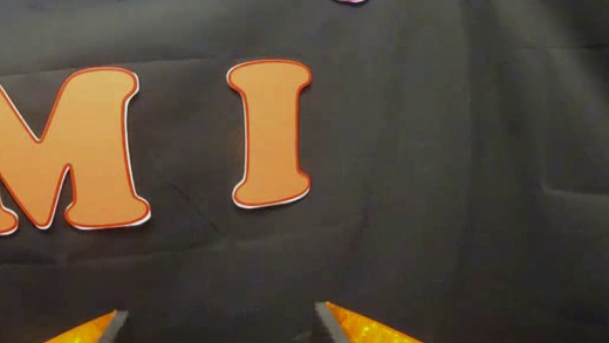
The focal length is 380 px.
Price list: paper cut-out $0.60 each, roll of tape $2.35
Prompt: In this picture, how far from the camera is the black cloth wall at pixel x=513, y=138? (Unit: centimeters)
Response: 99.0

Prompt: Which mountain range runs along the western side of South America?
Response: The Andes run along the western side of South America.

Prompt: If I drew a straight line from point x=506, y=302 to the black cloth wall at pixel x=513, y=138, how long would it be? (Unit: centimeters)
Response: 54.2

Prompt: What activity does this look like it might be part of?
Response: It looks like cut-out letters are being arranged or handled on a dark backdrop.

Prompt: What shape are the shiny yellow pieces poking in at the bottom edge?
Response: Pointed, roughly triangular

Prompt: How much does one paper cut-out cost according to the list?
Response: One paper cut-out costs $0.60.

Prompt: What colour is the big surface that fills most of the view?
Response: Black or dark grey

